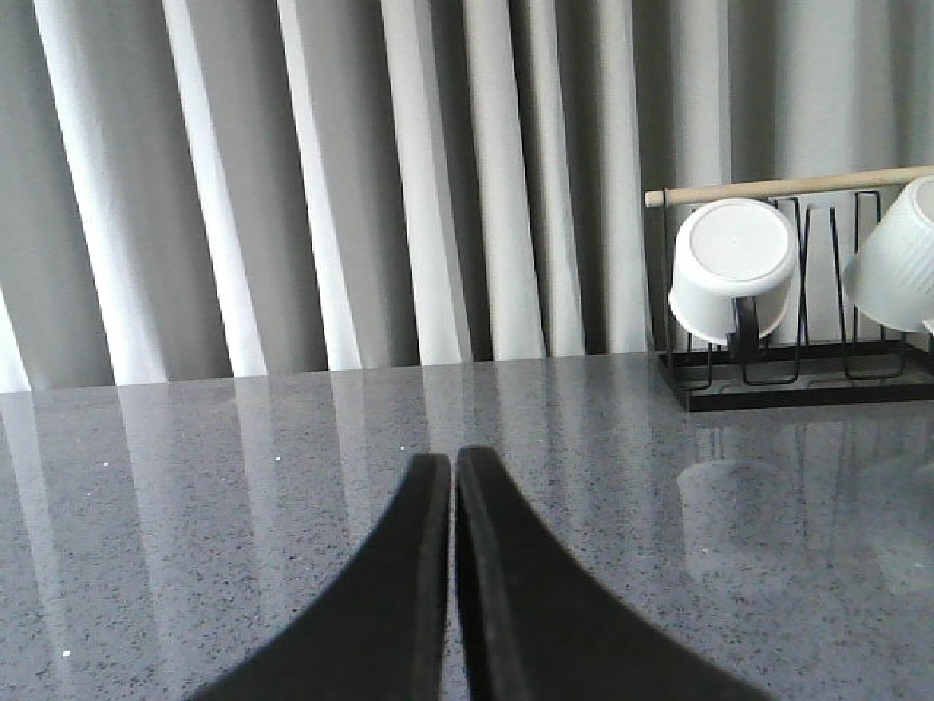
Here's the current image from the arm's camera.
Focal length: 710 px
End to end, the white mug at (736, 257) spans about 119mm.
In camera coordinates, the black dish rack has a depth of 654mm.
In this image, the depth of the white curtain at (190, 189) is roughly 848mm.
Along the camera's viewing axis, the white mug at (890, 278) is 563mm out.
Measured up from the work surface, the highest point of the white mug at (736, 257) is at 164mm.
